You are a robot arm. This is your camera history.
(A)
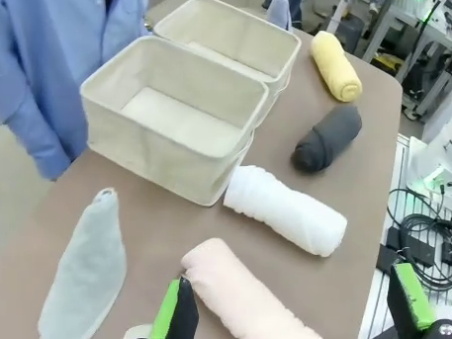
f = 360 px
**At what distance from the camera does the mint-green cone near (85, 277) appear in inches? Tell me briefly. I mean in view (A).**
Its depth is about 16.0 inches.

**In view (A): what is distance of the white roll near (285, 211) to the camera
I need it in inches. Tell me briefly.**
22.6 inches or so.

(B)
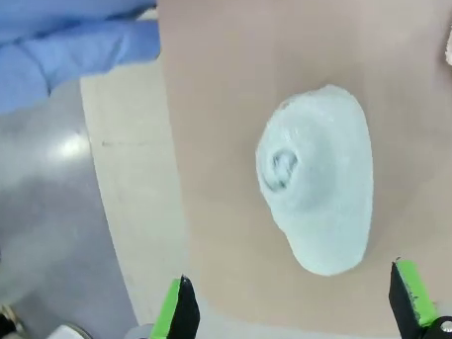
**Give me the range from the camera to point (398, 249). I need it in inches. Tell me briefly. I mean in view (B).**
About 13.1 inches from the camera.

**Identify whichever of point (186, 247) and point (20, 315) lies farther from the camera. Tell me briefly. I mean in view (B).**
Point (20, 315).

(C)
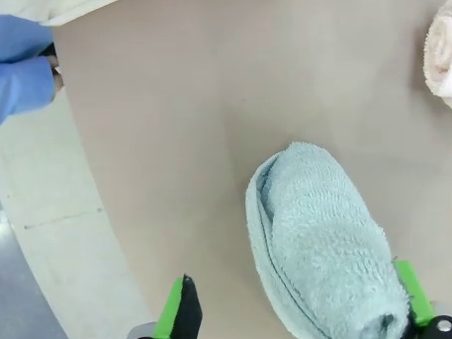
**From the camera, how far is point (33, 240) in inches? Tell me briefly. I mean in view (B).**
Around 87.2 inches.

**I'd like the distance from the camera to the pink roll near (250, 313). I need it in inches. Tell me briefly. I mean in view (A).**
18.2 inches.

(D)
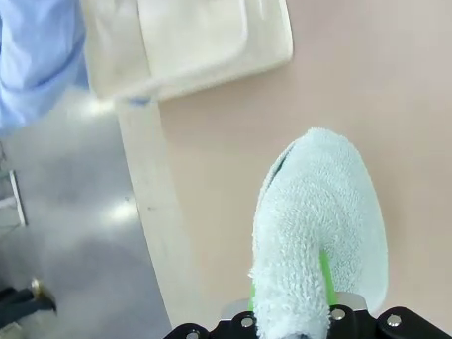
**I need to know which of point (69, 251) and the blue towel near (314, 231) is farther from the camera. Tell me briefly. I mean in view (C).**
Point (69, 251) lies farther out.

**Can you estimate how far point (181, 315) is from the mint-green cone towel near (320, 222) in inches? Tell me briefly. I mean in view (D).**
Around 82.0 inches.

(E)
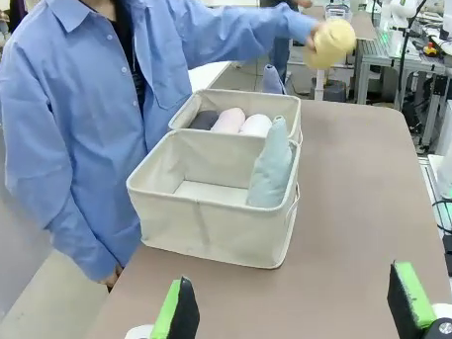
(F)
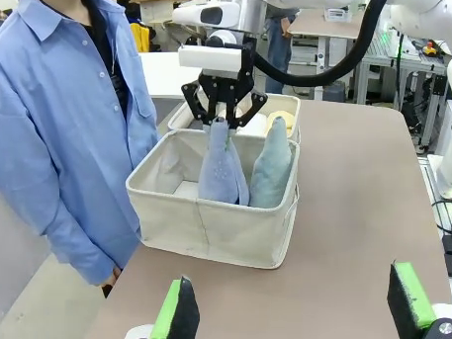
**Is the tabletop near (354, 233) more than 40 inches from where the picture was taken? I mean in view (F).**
No.

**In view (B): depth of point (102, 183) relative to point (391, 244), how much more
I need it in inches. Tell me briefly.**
Point (102, 183) is farther by 54.1 inches.

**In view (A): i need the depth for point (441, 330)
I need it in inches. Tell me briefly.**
Around 3.1 inches.

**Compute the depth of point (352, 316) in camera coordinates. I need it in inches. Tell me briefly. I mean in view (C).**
I'd estimate 4.0 inches.

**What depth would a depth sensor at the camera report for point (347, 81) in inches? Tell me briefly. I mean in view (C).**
I'd say 10.2 inches.

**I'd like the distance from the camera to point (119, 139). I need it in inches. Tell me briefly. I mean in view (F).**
Estimated at 30.8 inches.

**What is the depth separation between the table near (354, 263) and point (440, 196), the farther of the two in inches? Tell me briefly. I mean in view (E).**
13.3 inches, approximately.

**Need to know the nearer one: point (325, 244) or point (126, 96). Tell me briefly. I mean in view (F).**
It looks like point (325, 244) is nearer.

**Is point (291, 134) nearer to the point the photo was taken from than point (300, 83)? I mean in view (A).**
Yes.

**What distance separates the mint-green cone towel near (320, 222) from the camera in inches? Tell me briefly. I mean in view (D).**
Roughly 5.7 inches.

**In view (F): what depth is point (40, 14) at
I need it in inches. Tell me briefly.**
Roughly 22.0 inches from the viewpoint.

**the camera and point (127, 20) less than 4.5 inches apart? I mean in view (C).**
No.

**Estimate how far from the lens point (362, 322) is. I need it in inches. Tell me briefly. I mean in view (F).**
It's 19.8 inches away.

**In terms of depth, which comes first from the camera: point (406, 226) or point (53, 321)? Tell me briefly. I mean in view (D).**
It's point (406, 226).

